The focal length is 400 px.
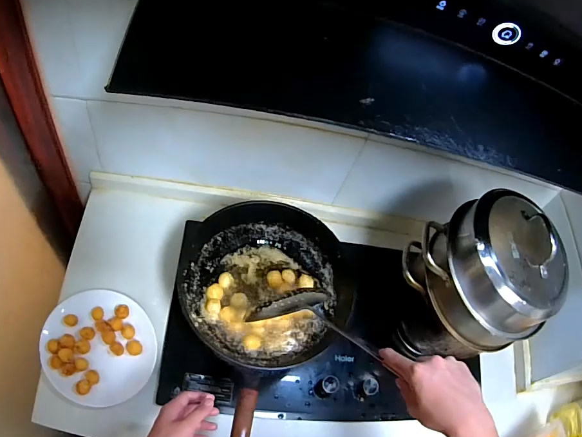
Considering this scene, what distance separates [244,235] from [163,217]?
0.210 meters

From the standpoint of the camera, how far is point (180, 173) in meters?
0.910

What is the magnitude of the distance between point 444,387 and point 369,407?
444 mm

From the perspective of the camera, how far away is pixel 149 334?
74.2 centimetres

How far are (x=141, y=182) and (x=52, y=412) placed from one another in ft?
1.870

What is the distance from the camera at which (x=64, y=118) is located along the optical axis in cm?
71.0

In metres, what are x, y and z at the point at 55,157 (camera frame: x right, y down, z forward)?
(-0.514, -0.138, 0.754)

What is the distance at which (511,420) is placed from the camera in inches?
32.81

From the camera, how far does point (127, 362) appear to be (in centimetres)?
70.2

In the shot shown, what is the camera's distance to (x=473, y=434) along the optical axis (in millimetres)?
356

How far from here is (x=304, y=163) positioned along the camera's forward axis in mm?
850

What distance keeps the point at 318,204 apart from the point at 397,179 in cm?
20.1

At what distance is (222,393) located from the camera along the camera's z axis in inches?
28.49

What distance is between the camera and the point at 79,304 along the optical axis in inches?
29.23

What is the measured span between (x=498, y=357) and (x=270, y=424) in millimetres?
635

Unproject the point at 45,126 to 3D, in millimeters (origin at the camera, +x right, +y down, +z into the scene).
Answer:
(-494, -194, 679)

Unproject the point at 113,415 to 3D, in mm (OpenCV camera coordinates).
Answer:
(-323, 379, 630)
